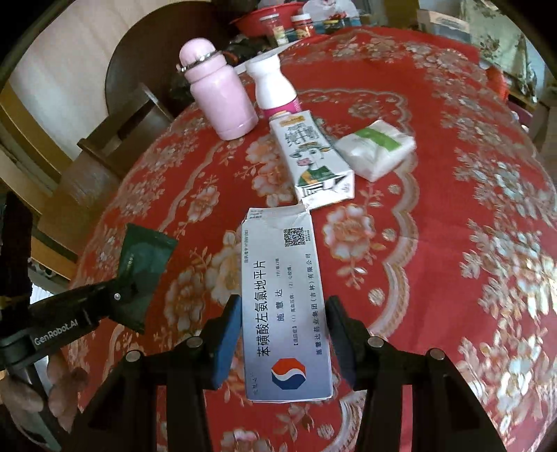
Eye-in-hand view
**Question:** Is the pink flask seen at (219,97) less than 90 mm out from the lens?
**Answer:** No

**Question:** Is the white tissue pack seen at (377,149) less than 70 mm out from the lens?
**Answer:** No

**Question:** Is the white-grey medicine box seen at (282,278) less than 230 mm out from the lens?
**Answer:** Yes

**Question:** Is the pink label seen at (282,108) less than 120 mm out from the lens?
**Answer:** No

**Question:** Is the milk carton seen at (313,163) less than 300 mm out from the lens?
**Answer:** Yes

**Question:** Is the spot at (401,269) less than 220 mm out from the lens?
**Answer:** Yes

